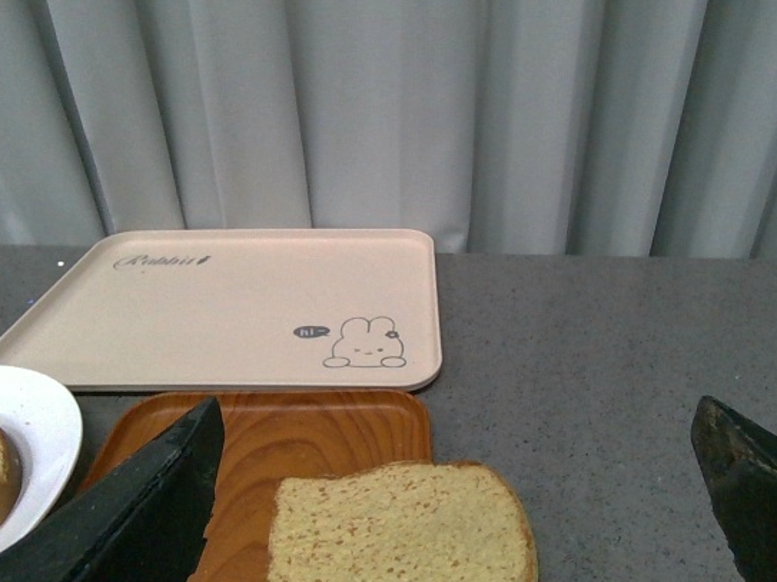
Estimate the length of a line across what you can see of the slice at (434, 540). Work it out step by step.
Actual span ≈ 14.1 cm
Opposite edges: (271, 540), (533, 540)
Span in pixels = 533 − 271 = 262 px
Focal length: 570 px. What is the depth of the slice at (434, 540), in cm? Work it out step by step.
Distance from the camera = focal length × actual span ÷ span in pixels = 570 × 14.1 ÷ 262 = 30.7 cm
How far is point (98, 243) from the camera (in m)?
0.63
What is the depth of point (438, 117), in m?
0.57
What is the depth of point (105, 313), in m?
0.54
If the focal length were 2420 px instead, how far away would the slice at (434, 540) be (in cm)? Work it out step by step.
Distance from the camera = focal length × actual span ÷ span in pixels = 2420 × 14.1 ÷ 262 = 130.2 cm
